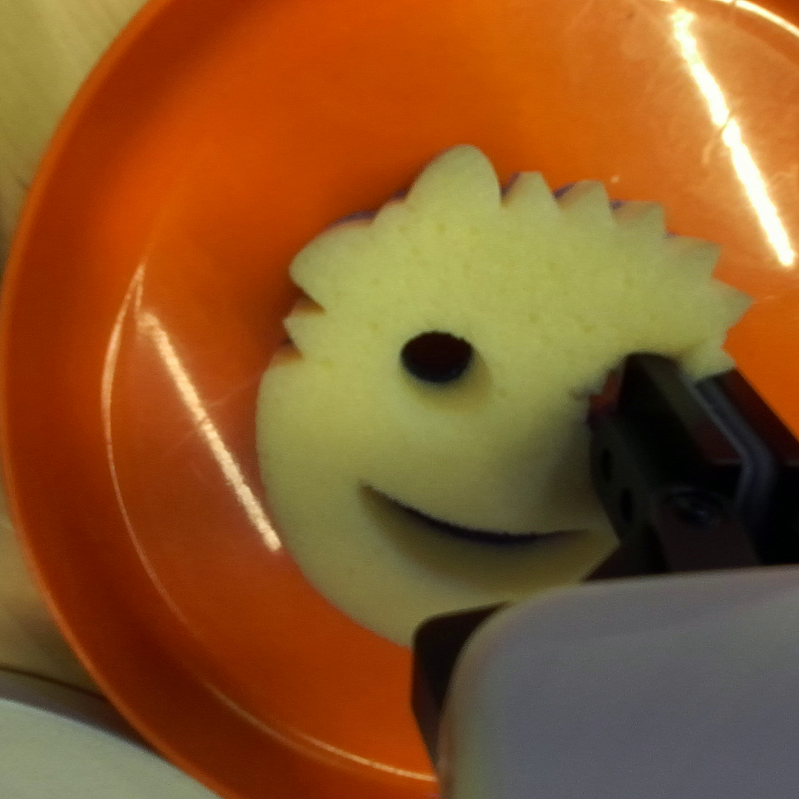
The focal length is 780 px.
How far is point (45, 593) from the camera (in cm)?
18.3
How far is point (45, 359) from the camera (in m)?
0.17
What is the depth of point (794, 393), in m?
0.20
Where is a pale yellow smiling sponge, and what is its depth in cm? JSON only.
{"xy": [548, 278], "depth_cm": 14.2}
